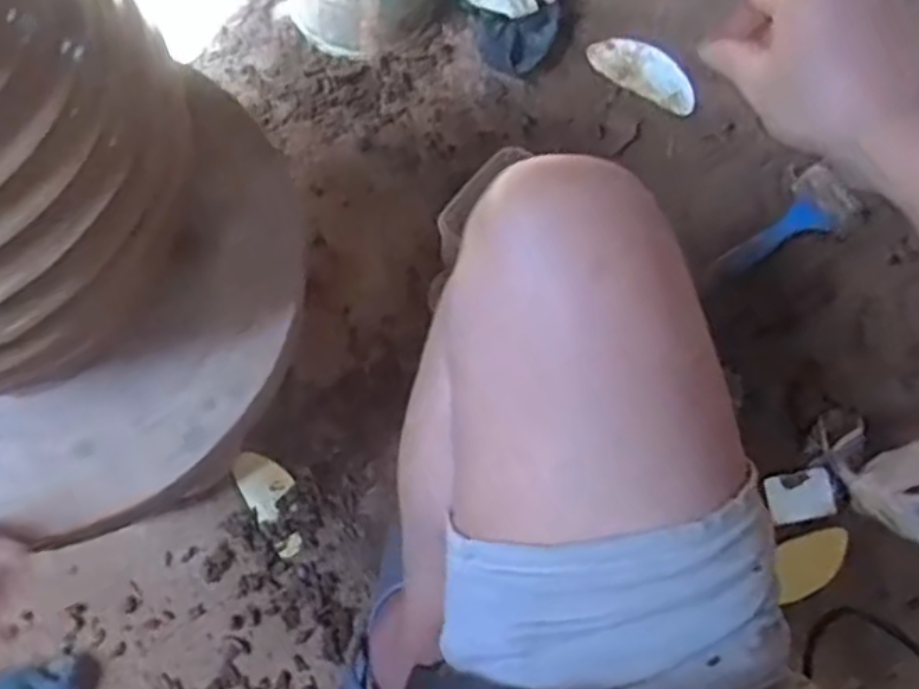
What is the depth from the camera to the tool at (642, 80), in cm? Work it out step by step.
Opposite edges: (587, 47), (696, 102)
Real size parallel to the image plane ≈ 14.7 cm
Size in pixels = √((696 - 587)² + (102 - 47)²) = 122 px
Focal length ≈ 850 px
Distance = focal length · real size / size in pixels = 850 · 14.7 / 122 = 102.4 cm
